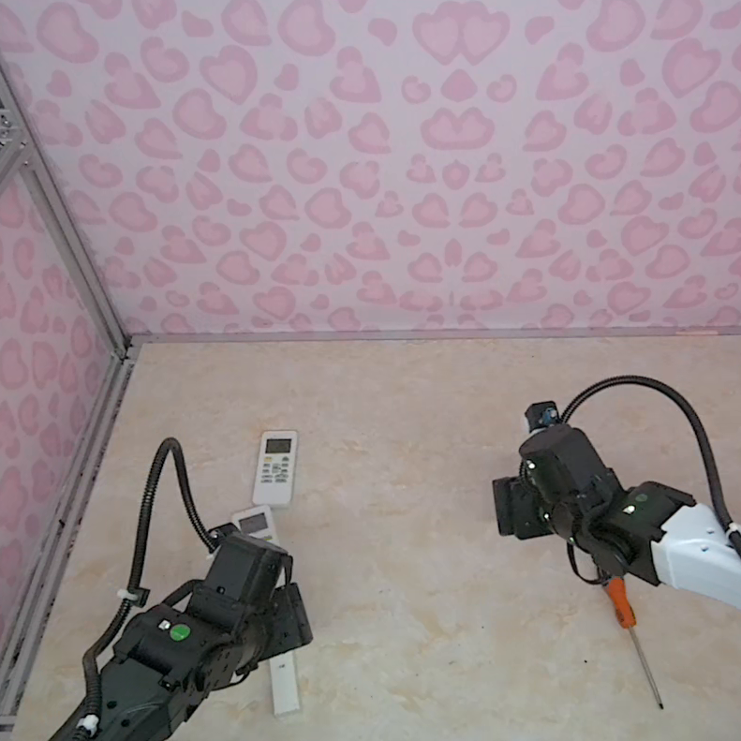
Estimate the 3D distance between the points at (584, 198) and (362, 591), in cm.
66.4
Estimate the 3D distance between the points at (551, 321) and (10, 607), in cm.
95.1
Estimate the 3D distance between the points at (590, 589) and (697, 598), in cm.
13.9
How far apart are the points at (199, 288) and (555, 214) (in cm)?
59.9
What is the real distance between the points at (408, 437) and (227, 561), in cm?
50.1
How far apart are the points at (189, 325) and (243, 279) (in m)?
0.16
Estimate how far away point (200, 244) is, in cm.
111.5
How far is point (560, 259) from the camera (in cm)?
115.3
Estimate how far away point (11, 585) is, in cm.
96.1
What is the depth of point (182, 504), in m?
0.72
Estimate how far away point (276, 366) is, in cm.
120.0
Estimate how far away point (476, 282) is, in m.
1.18
